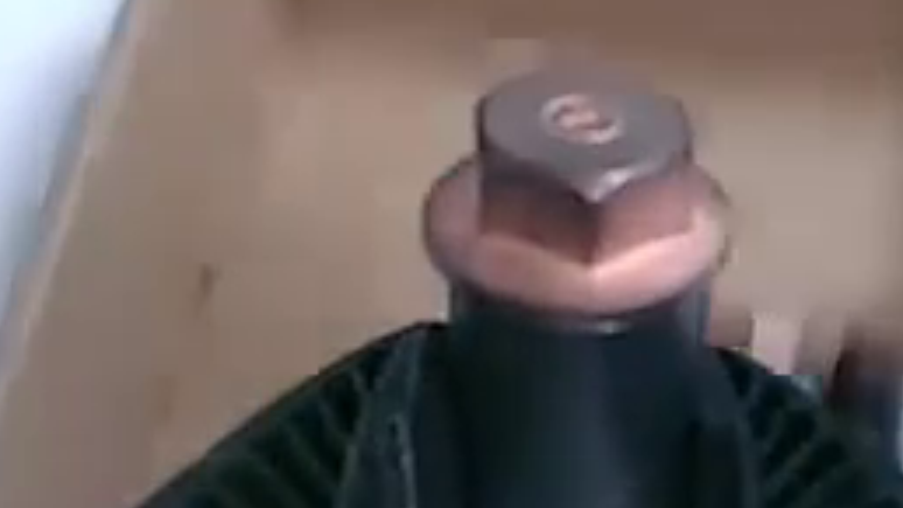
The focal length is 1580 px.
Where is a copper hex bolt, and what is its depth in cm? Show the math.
Position in the image: (579, 211)
Endpoints: (548, 308), (622, 85)
Size in pixels = √((622 − 548)² + (308 − 85)²) = 235 px
Actual size ≈ 1.7 cm
Depth = focal length × actual size / size in pixels = 1580 × 1.7 / 235 = 11.4 cm
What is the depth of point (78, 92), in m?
0.283
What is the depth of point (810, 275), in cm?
25.6
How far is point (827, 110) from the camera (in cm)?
27.0
